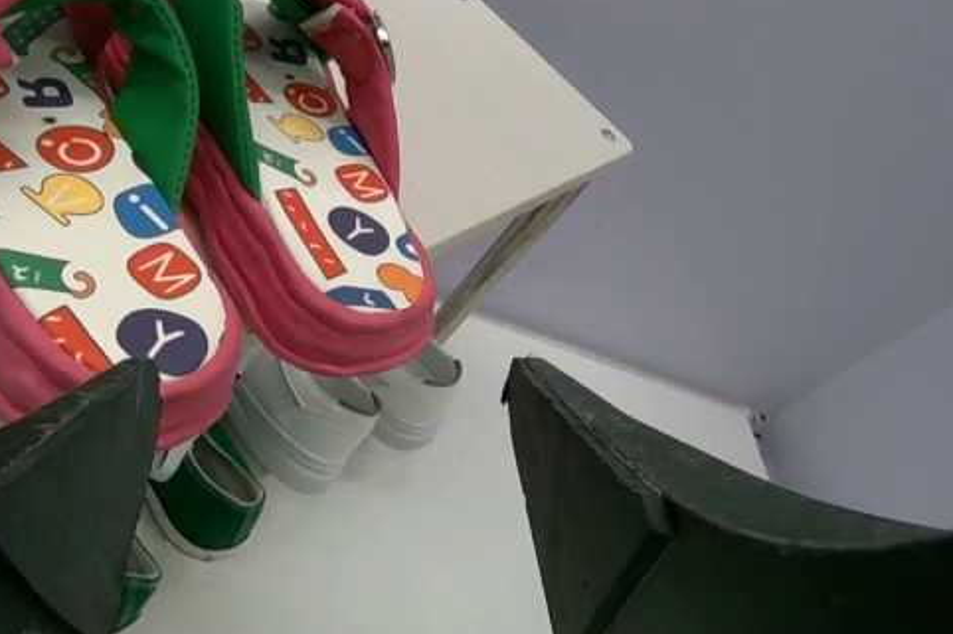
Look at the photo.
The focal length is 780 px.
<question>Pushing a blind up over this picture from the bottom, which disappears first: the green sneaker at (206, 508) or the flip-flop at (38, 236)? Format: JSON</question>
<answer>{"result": "the green sneaker"}</answer>
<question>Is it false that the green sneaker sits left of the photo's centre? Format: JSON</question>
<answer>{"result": "no"}</answer>
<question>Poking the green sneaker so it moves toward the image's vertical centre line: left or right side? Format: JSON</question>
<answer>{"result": "left"}</answer>
